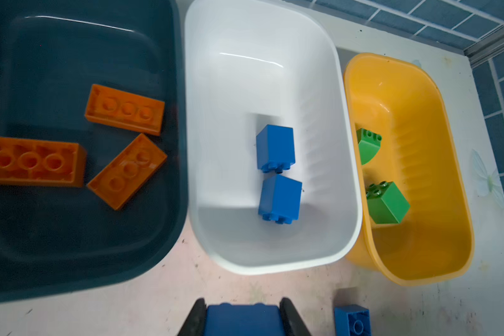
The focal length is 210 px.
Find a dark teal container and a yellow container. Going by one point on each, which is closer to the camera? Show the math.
Dark teal container: pixel (42, 37), depth ≈ 20.0 cm
Yellow container: pixel (421, 250), depth ≈ 26.4 cm
Depths: 20.0 < 26.4
Closer: dark teal container
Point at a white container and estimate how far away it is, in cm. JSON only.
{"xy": [263, 67], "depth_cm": 27.0}
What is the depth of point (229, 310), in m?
0.085
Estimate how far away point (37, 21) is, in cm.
20.0
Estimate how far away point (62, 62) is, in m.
0.202
